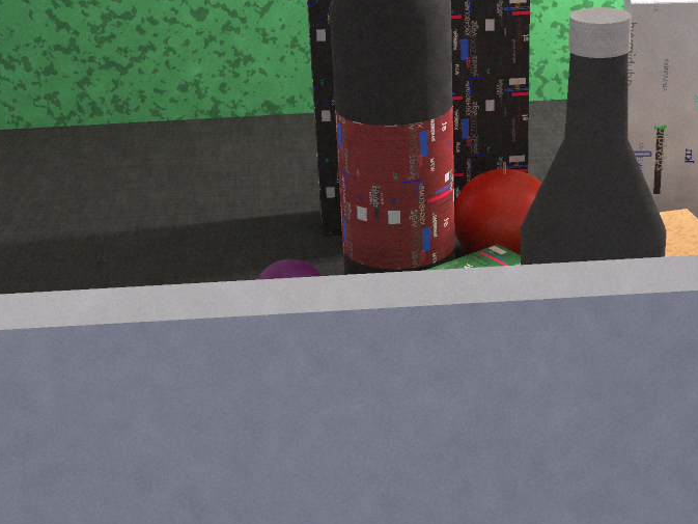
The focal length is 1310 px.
The distance between the camera and the spot at pixel (x=617, y=112) comes out to 65.2 cm.
The distance between the camera and the spot at pixel (x=263, y=323) comes out to 32.7 cm.
The distance between the camera and the spot at pixel (x=356, y=403) comes out to 33.8 cm.
